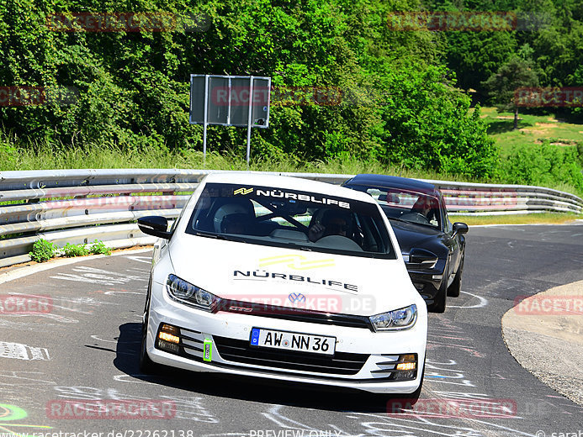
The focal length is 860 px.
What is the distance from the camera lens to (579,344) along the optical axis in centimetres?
907

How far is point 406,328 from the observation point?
5.50 m

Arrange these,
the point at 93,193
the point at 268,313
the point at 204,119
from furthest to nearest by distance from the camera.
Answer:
the point at 204,119
the point at 93,193
the point at 268,313

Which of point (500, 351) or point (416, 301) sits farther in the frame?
point (500, 351)

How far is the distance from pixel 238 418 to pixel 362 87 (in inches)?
1492

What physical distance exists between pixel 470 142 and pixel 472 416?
39.1 metres

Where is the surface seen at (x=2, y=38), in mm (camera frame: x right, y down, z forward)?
(-7967, -4982, 23855)

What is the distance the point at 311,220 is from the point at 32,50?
19.5 metres

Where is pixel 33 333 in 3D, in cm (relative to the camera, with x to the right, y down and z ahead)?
(-202, 90, 677)

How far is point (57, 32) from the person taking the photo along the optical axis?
26415 mm

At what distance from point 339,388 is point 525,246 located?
53.6 ft

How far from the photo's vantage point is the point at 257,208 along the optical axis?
25.7 ft

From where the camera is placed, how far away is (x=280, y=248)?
607 centimetres

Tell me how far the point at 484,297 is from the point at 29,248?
6120mm

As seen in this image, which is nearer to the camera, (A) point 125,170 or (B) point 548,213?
(A) point 125,170

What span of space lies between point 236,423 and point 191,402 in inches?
18.3

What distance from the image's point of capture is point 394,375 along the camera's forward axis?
5.44 meters

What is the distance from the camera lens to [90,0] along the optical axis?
28775 mm

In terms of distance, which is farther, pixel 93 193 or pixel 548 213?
pixel 548 213

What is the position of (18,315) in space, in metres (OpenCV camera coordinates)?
(-2.33, 0.83, 7.37)

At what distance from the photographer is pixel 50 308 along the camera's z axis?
25.7 ft

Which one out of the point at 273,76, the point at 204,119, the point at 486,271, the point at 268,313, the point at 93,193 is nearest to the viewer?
the point at 268,313

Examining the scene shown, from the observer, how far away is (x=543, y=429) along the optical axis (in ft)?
17.9
